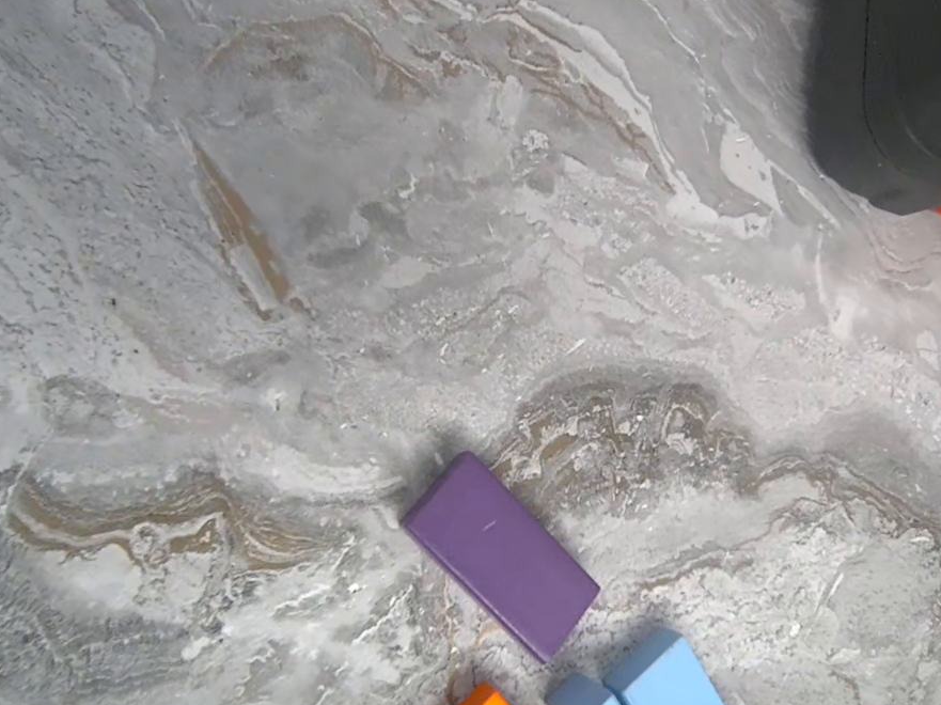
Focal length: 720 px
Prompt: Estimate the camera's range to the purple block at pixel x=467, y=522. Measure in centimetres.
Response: ~21.4 centimetres

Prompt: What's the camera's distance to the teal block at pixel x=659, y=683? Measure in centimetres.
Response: ~23.2 centimetres

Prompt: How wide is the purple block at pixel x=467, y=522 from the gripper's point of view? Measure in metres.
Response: ~0.028 metres

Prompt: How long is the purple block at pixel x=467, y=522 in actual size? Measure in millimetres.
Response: ~60 millimetres

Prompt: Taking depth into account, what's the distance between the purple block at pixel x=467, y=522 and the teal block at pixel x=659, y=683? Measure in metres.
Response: ~0.081 metres

